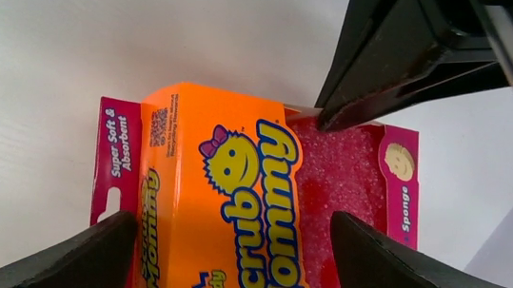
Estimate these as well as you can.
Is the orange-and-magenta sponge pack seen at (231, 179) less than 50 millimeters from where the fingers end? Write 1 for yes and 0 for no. 1
